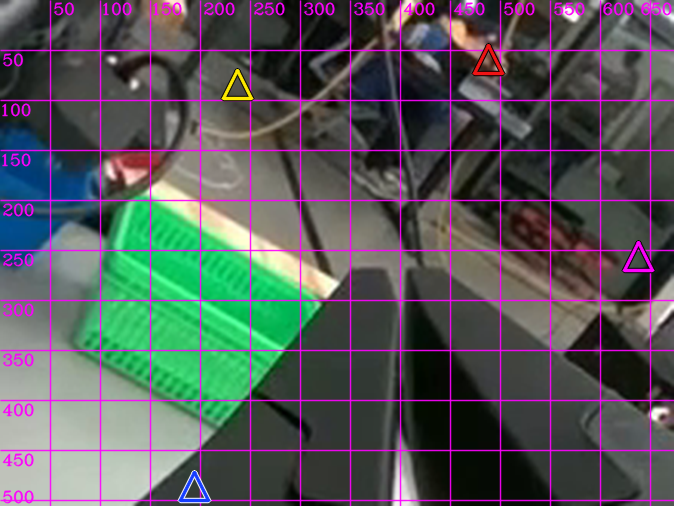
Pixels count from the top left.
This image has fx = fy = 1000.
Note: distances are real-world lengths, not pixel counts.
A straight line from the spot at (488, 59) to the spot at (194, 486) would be 440 centimetres long.
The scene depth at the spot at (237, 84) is 398 centimetres.
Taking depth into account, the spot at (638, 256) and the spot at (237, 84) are 210 centimetres apart.
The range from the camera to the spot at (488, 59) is 433 centimetres.
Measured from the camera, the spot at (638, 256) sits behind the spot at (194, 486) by 466 centimetres.
